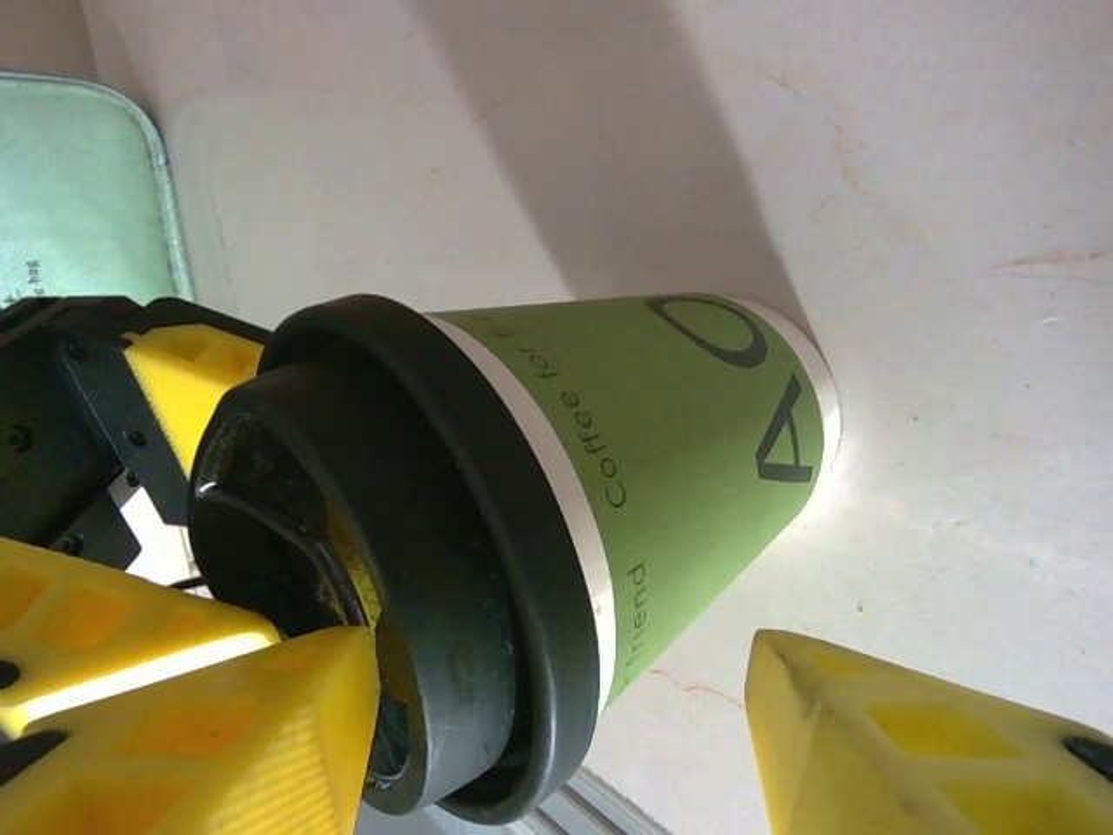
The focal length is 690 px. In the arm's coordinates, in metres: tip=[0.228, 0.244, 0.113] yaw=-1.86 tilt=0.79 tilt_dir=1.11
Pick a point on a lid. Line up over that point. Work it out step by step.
Lid: pixel (437, 524)
Where the gripper would land: (563, 661)
Gap right in the image ~ -0.010 m
Gap up in the image ~ 0.022 m
Image right, in the arm's axes = (cos(yaw), sin(yaw)) = (cos(-1.86), sin(-1.86)) = (-0.285, -0.958)
Image up, in the arm's axes = (-sin(yaw), cos(yaw)) = (0.958, -0.285)
Move = gap right * image right + gap up * image up = -0.010 * (-0.285, -0.958) + 0.022 * (0.958, -0.285) = (0.024, 0.003) m
Goal = tip + move = (0.228, 0.244) + (0.024, 0.003) = (0.252, 0.247) m
Distance to move = sqrt(0.024**2 + 0.003**2) = 0.024 m
Already lined up (within 0.02 m)? 0.024 >= 0.02, so no
